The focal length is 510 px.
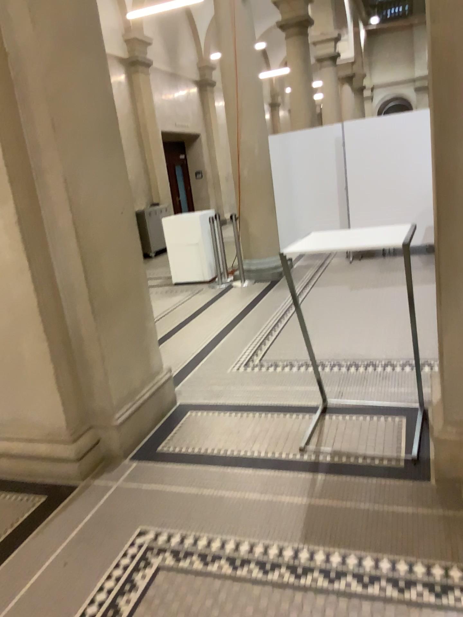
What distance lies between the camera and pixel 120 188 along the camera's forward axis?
312 cm

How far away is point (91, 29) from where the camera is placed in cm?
283

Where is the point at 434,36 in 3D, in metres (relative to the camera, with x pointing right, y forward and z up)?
(0.76, 1.92, 1.00)

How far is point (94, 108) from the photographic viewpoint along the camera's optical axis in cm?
286

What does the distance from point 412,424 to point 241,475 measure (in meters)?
1.00

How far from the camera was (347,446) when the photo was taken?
2748 millimetres

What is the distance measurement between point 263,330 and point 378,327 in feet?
3.46

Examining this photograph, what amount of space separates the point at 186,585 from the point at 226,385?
188 cm

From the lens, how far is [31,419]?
9.50ft

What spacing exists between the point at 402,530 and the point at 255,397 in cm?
153

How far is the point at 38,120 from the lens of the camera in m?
2.54

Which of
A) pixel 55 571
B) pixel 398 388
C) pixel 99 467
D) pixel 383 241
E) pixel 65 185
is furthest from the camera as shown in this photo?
pixel 398 388

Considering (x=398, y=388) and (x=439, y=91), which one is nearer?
(x=439, y=91)

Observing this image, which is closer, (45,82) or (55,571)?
(55,571)

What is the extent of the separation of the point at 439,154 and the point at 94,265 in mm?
1819

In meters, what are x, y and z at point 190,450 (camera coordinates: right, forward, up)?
(-0.23, 2.94, -0.85)

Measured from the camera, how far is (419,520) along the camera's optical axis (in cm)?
214

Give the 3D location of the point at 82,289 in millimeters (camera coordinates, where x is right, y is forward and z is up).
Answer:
(-797, 2754, 67)

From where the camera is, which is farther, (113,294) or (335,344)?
(335,344)

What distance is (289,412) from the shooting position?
3.24m

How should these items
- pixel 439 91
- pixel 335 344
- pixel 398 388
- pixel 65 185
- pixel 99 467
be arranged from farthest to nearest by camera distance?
pixel 335 344
pixel 398 388
pixel 99 467
pixel 65 185
pixel 439 91

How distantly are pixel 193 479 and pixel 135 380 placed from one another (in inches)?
30.1

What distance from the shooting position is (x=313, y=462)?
8.68 feet
